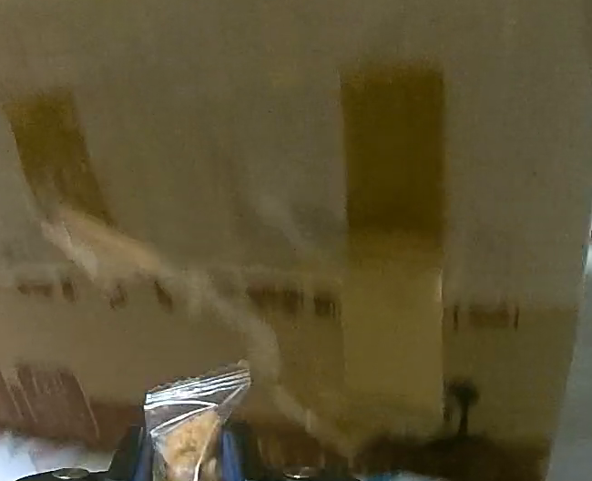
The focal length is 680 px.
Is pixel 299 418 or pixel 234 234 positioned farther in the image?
pixel 299 418

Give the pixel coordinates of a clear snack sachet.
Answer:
(188, 467)

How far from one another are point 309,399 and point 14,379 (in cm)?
14.4

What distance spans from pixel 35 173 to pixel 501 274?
160 mm

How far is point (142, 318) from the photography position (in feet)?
0.82

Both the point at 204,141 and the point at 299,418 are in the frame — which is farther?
the point at 299,418

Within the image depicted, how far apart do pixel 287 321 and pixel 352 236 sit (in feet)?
0.14

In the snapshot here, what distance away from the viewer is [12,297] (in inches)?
10.40

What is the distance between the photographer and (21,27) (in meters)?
0.20

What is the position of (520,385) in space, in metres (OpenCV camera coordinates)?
(0.079, 0.049, 0.223)

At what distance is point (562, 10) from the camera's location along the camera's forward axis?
162mm

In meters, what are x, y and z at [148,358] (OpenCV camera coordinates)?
(-0.057, 0.046, 0.260)

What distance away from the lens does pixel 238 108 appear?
196 millimetres

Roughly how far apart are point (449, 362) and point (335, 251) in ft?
0.18

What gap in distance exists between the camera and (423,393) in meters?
0.23

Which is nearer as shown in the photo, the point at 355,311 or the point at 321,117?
the point at 321,117

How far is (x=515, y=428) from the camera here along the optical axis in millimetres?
233

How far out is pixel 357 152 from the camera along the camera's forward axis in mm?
195
